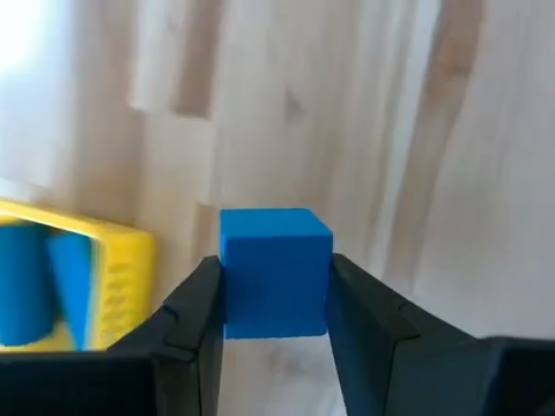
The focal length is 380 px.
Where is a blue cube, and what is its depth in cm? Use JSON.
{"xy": [273, 250], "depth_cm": 9.5}
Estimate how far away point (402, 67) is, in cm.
14.9
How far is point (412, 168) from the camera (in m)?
0.151
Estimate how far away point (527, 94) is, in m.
0.137
